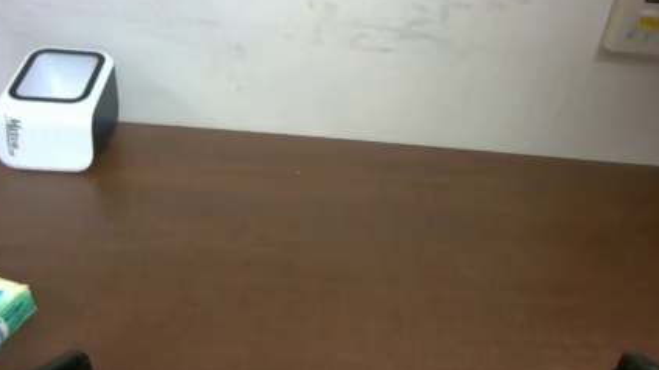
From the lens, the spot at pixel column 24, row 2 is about 22.3 inches away.
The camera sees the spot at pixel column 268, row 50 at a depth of 23.5 inches.
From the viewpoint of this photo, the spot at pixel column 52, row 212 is 17.3 inches away.
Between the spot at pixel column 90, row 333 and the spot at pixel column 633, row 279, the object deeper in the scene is the spot at pixel column 633, row 279.
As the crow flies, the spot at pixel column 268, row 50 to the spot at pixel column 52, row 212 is 11.5 inches.
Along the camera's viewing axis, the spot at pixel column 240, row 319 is 13.5 inches out.
